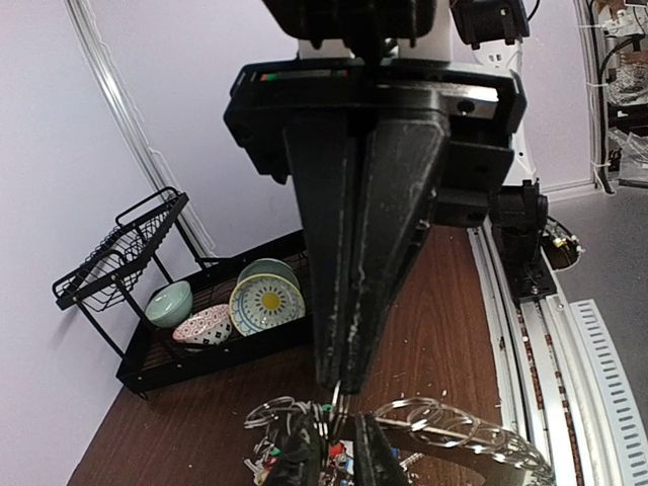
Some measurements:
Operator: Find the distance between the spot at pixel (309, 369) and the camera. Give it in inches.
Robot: 19 inches
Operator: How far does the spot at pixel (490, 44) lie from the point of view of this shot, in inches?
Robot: 13 inches
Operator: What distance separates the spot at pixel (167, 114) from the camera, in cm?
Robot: 71 centimeters
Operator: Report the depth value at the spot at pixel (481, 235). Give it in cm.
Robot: 60 centimeters
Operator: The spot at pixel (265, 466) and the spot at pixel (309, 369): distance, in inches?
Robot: 6 inches
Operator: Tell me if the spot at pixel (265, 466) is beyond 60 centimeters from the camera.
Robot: No
